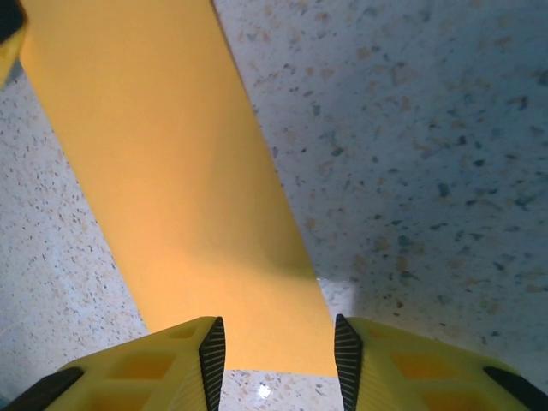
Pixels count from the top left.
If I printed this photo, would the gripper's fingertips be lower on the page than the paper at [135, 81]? yes
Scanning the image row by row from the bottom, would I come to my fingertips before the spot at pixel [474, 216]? yes
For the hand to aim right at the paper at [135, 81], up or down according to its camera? up
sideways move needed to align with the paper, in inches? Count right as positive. -1.9
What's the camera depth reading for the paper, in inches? 4.5
